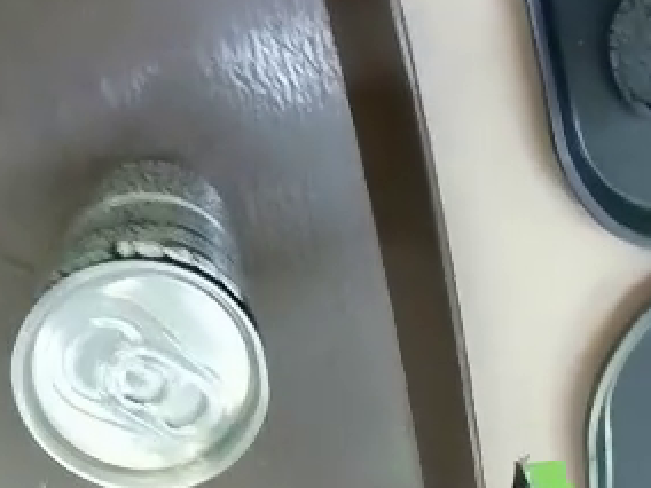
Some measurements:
> From where this photo was taken, how far away is pixel <427, 317>?
[1] 0.29 m
[2] 0.20 m
1
> From where this photo was taken, how far away is pixel <324, 30>?
[1] 1.13 m
[2] 0.27 m
[3] 0.55 m
[4] 2.32 m
2
> From where this photo was taken, how far away is pixel <631, 438>?
[1] 0.13 m
[2] 0.34 m
[3] 0.21 m
2
> From where this photo was taken, how far away is pixel <448, 79>?
[1] 0.40 m
[2] 0.14 m
[3] 0.28 m
[4] 0.20 m
3
> From where this photo was taken, how far away is pixel <292, 358>?
[1] 0.30 m
[2] 0.51 m
1
> From where this photo was taken, how far away is pixel <10, 189>?
[1] 0.26 m
[2] 0.12 m
1
